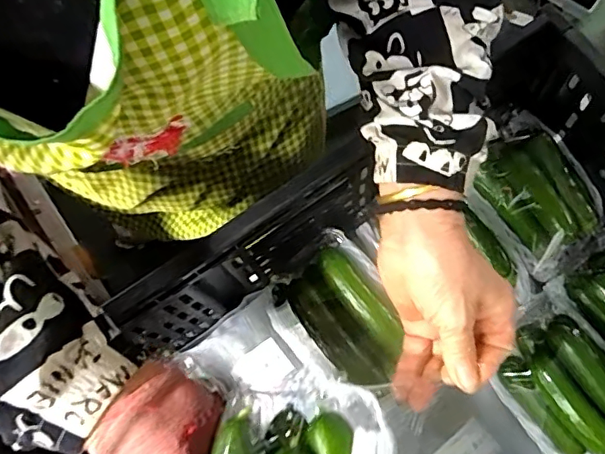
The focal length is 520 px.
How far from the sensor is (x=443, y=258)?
312 millimetres

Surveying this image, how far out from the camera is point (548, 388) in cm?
42.7

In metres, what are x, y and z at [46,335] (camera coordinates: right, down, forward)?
(-0.138, 0.060, 0.310)

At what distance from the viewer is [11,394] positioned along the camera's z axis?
0.295 metres

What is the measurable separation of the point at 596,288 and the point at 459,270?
229mm

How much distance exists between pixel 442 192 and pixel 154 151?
0.195 m

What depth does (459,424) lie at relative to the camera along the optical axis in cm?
48.4

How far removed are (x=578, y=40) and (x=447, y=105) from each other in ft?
0.741

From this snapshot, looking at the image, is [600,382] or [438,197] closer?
[438,197]

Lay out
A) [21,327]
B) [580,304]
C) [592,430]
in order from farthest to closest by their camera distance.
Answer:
[580,304], [592,430], [21,327]

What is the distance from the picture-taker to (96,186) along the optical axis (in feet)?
1.929

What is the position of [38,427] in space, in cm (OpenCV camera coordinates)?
(-14.2, 11.0, 30.6)

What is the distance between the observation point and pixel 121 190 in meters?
0.581

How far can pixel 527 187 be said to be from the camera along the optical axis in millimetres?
498

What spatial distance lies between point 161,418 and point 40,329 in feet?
0.269

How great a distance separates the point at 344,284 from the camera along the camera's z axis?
1.582 feet

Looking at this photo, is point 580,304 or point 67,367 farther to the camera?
point 580,304

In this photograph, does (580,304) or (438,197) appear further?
(580,304)

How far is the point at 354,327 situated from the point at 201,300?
0.140 meters

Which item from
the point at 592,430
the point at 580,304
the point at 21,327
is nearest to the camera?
the point at 21,327

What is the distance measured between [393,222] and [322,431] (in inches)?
5.32

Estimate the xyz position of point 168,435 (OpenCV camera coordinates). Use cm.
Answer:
(-7.5, 12.0, 30.9)

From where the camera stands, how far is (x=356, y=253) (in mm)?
504
